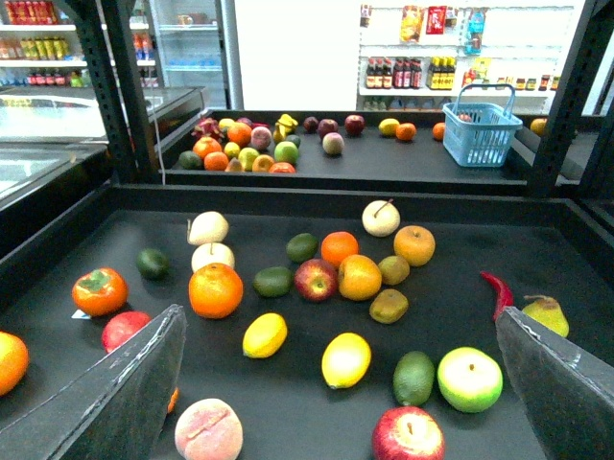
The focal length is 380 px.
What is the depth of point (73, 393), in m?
0.07
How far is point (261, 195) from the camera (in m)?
0.98
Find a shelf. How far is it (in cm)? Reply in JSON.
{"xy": [336, 196], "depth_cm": 97.5}
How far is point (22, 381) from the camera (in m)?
0.57
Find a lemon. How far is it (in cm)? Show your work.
Location: (346, 359)
Opposite edges: (325, 381), (366, 340)
Size in pixels = √((366 - 325)² + (381 - 340)²) = 58 px
True size ≈ 8.5 cm
Depth = focal length × true size / size in pixels = 380 × 8.5 / 58 = 55.7 cm
